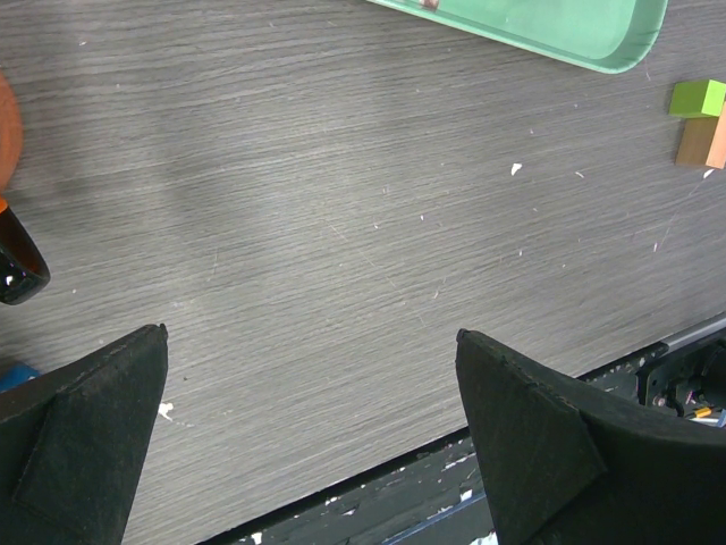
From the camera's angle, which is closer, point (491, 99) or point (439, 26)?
point (439, 26)

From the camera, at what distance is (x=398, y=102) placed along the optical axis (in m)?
0.298

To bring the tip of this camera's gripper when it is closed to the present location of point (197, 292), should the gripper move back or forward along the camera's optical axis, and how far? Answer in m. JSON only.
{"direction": "forward", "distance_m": 0.116}

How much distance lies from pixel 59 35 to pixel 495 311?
0.319 m

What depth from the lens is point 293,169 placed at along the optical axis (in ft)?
0.903

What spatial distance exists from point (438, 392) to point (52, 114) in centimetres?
30.0

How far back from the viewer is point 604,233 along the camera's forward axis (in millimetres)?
415

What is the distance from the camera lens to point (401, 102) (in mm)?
299

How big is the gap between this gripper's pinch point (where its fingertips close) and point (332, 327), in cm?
16.4

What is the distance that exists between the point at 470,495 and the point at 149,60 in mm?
390

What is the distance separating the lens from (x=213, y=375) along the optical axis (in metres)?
0.280

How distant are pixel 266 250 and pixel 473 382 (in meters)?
0.173

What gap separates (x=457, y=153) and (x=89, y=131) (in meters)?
0.219

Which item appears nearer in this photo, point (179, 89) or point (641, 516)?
point (641, 516)

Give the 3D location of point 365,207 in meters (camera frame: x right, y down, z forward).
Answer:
(0.001, -0.040, 0.303)

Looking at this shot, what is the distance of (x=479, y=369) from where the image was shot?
0.425ft

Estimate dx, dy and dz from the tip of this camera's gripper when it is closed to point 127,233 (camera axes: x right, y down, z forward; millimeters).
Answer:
(-104, -39, 91)

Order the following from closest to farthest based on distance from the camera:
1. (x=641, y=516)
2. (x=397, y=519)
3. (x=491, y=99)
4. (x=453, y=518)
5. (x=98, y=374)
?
(x=641, y=516) < (x=98, y=374) < (x=491, y=99) < (x=397, y=519) < (x=453, y=518)

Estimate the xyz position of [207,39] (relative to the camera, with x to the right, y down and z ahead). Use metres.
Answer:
(-0.078, -0.116, 0.238)

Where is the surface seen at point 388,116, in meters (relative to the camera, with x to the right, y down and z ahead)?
(0.015, -0.093, 0.297)

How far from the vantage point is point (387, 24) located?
28.2 centimetres

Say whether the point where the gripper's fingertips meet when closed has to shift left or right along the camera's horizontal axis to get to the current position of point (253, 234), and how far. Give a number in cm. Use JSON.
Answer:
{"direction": "left", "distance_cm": 4.6}

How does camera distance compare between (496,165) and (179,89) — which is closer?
(179,89)

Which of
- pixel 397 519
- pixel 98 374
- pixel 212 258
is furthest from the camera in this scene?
pixel 397 519

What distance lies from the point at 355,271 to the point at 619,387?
1.028 feet

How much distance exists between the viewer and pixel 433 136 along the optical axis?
315 mm

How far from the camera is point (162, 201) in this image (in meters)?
0.245
